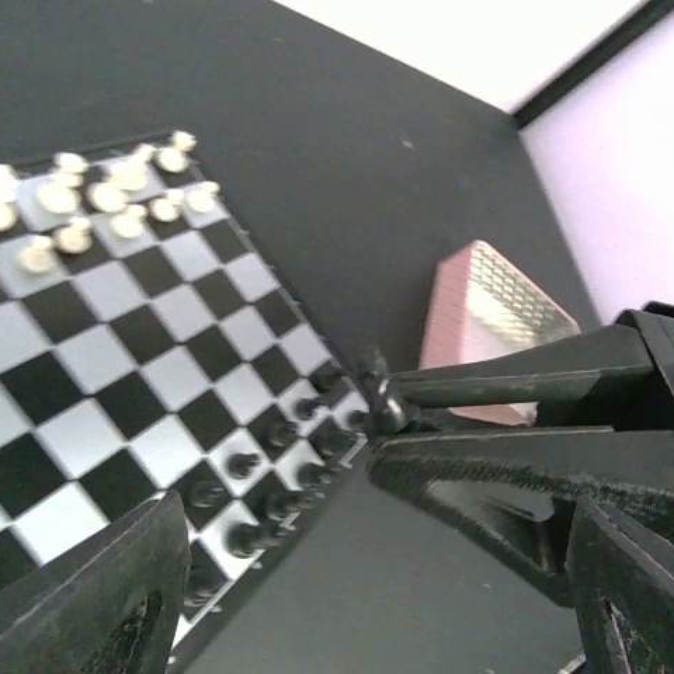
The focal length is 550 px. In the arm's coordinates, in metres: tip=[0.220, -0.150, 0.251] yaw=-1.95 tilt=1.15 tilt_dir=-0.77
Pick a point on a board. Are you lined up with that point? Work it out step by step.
Board: at (107, 294)
Where the gripper would land if it went straight down: (57, 617)
Gap right in the picture ≈ -0.022 m, after correcting for the viewing angle (in raw pixels, the point is right of the landing spot)
Gap up in the picture ≈ 0.169 m
Picture right, in the arm's axes = (cos(yaw), sin(yaw)) = (cos(-1.95), sin(-1.95)) = (-0.370, -0.929)
Picture up, in the arm's axes = (-sin(yaw), cos(yaw)) = (0.929, -0.370)
Move = gap right × picture right + gap up × picture up = -0.022 × (-0.370, -0.929) + 0.169 × (0.929, -0.370) = (0.165, -0.042) m
Goal = tip + move = (0.220, -0.150) + (0.165, -0.042) = (0.385, -0.192) m
Distance to move = √(0.165² + (-0.042)²) = 0.170 m
Lined up (within 0.02 m)? 0.170 ≥ 0.02, so no
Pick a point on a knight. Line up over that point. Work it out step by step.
Knight: at (378, 392)
Where the gripper would land if it went straight down: (57, 617)
Gap right in the picture ≈ 0.019 m
Gap up in the picture ≈ 0.043 m
Picture right, in the arm's axes = (cos(yaw), sin(yaw)) = (cos(-1.95), sin(-1.95)) = (-0.370, -0.929)
Picture up, in the arm's axes = (-sin(yaw), cos(yaw)) = (0.929, -0.370)
Move = gap right × picture right + gap up × picture up = 0.019 × (-0.370, -0.929) + 0.043 × (0.929, -0.370) = (0.033, -0.034) m
Goal = tip + move = (0.220, -0.150) + (0.033, -0.034) = (0.253, -0.184) m
Distance to move = √(0.033² + (-0.034)²) = 0.047 m
Lined up before moving (within 0.02 m)? 0.047 ≥ 0.02, so no
